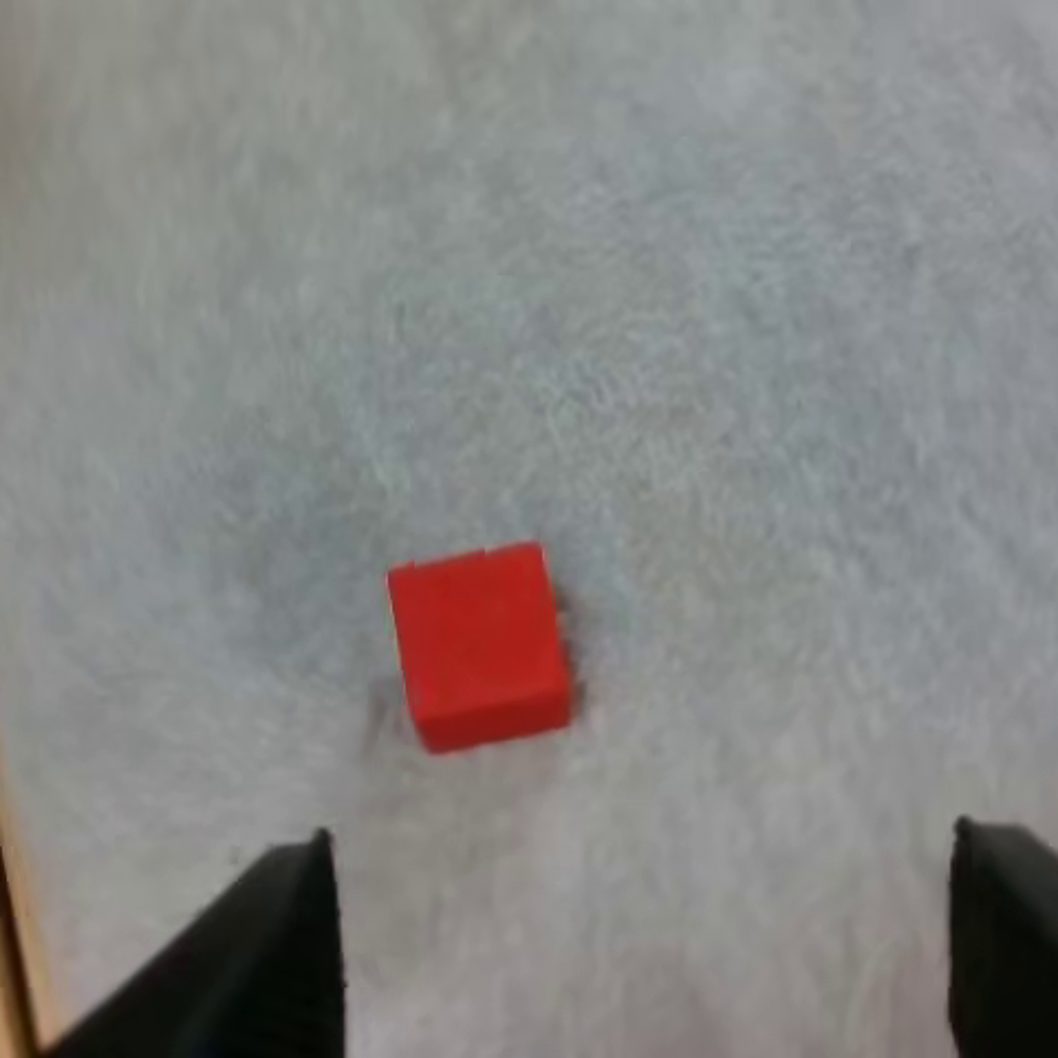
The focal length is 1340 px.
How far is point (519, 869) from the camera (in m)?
0.35
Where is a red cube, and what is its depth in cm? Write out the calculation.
Position in the image: (481, 646)
Endpoints: (463, 554), (500, 740)
Size in the image = sqrt((500 - 463)**2 + (740 - 554)**2) = 190 px
Physical size ~ 5.1 cm
Distance from the camera = focal length * physical size / size in the image = 1340 * 5.1 / 190 = 36.0 cm
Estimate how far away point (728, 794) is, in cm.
35.4
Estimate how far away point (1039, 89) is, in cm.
43.2
